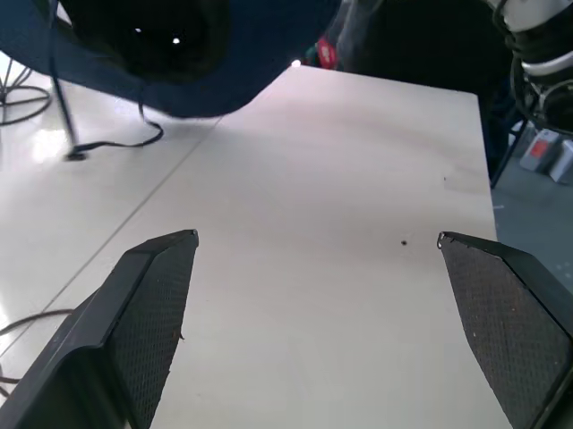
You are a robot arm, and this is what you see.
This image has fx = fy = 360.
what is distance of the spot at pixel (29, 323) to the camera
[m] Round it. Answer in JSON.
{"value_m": 0.28}

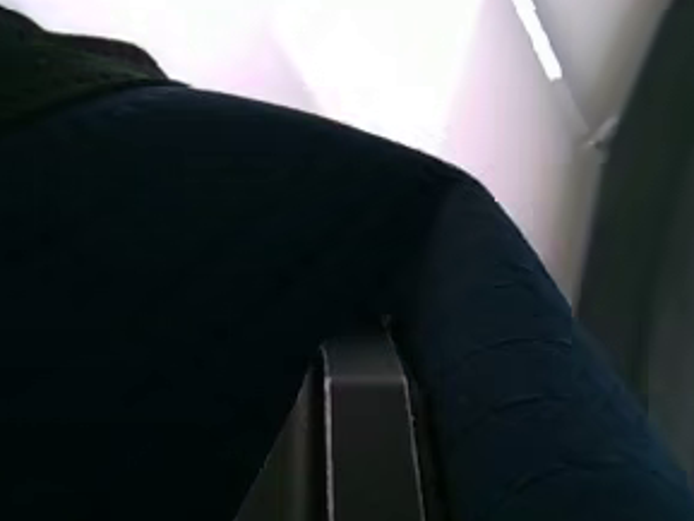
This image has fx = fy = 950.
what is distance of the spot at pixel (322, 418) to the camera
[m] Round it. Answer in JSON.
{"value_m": 0.08}

